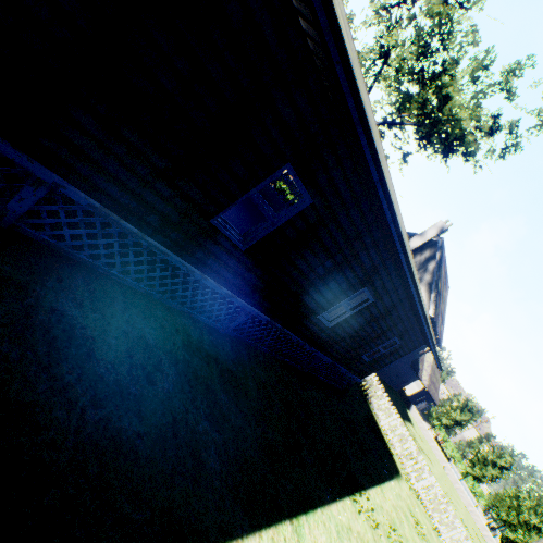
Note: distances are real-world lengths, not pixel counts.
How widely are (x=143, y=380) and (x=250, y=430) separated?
2.85m

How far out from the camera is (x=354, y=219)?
23.6 ft

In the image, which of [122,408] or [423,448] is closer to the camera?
[122,408]

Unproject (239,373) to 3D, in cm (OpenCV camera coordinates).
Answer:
(-74, 247, 813)

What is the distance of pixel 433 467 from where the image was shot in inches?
1240

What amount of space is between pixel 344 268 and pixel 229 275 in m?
2.94

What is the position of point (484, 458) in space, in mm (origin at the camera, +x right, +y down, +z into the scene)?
(26517, 23341, 40290)

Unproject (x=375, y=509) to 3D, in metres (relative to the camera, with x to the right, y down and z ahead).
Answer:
(3.43, 7.83, 10.62)

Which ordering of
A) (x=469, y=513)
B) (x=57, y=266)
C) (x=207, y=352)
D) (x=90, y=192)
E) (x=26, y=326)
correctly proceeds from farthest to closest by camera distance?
(x=469, y=513) > (x=207, y=352) > (x=57, y=266) > (x=90, y=192) > (x=26, y=326)

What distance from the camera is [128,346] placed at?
5426 mm

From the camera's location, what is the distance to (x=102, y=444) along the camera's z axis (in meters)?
3.99

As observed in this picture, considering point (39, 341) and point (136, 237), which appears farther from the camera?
point (136, 237)

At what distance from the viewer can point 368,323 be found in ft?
37.6

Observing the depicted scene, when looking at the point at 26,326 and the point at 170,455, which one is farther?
the point at 170,455

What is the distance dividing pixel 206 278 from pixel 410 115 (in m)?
31.3

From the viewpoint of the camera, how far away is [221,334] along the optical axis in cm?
855

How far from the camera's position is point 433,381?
187 feet

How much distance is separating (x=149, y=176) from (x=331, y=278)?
4.97m

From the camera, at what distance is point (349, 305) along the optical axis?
18.0 metres

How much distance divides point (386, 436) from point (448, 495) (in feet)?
55.5

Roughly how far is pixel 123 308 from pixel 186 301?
2.18m

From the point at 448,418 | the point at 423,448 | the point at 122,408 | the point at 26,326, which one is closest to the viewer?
the point at 26,326

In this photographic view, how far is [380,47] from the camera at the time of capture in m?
27.7
